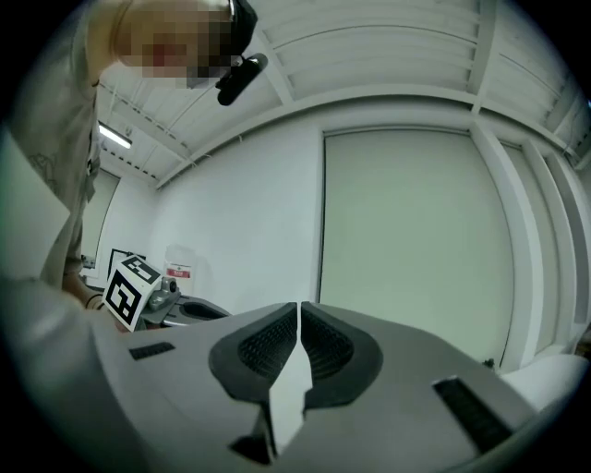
what depth is the surface at x=405, y=142 at
87.9 centimetres.
Does the surface at x=235, y=159 appear deeper in the image than the surface at x=378, y=170?
Yes.
whats closer to the camera the surface at x=279, y=298 or the surface at x=298, y=127
The surface at x=279, y=298.
how far away is the surface at x=288, y=296 from the camera in this shot
76.6 centimetres.
At what distance from the camera does the surface at x=404, y=310 appear?
63.4 centimetres.
Say how far the surface at x=235, y=159 is from the surface at x=378, y=170.
141.3 centimetres.
